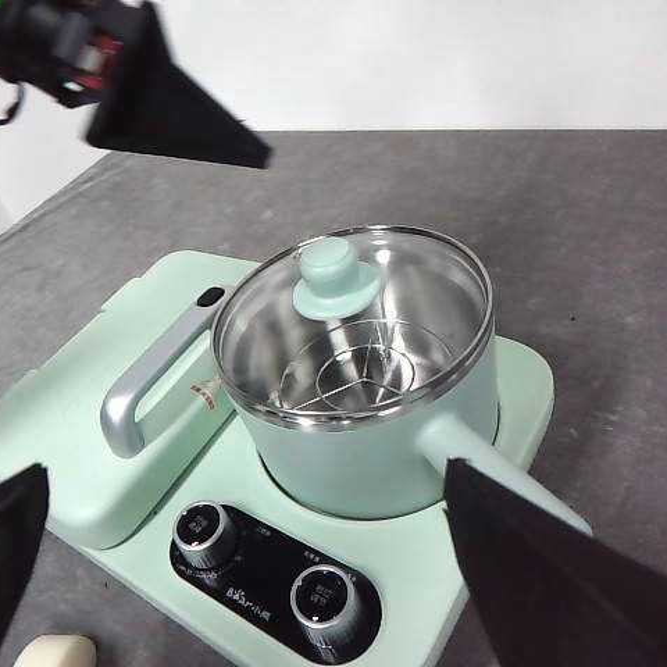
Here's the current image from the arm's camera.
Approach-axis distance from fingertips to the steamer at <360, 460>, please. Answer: 16.5cm
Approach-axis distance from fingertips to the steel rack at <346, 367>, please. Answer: 23.6cm
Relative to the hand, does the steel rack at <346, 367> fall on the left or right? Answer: Right
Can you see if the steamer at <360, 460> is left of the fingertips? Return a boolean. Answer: False
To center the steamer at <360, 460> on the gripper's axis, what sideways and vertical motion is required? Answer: 5.7cm to the right; 10.2cm down
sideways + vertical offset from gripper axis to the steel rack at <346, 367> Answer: 6.0cm to the right; 8.3cm down
